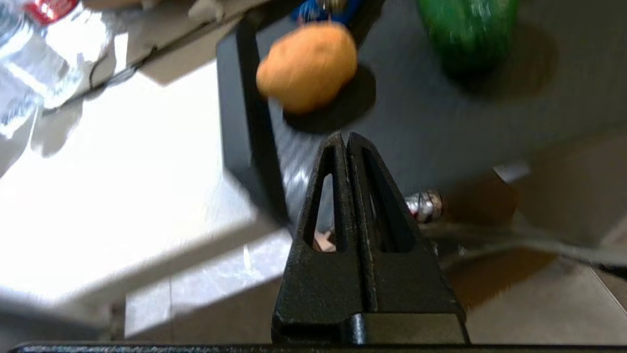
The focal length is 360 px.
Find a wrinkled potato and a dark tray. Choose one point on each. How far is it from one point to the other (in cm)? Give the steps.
Wrinkled potato: pixel (307, 66), depth ≈ 28.7 cm
Dark tray: pixel (577, 83), depth ≈ 26.2 cm
Gap in the image plane ≈ 20.3 cm
Depth gap = 28.7 − 26.2 = 2.5 cm
Straight-line distance = √(gap in the image plane² + depth gap²) = √(20.3² + 2.5²) = 20.5 cm
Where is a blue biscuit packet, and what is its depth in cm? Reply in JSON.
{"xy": [332, 4], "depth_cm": 33.8}
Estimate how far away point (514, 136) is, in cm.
25.3
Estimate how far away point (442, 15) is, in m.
0.261
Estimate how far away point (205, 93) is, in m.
0.384
